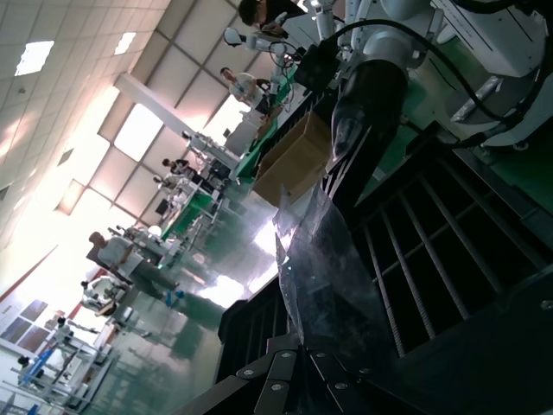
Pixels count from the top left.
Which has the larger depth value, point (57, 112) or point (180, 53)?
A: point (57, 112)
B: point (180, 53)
B
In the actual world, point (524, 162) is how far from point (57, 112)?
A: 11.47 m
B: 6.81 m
B
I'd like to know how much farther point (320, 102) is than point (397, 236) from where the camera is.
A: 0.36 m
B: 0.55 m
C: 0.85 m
C
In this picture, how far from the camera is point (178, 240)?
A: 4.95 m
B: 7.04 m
B
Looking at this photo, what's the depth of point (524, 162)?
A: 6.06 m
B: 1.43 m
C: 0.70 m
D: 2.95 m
B
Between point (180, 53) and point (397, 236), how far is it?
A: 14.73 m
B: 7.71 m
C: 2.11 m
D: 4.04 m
B
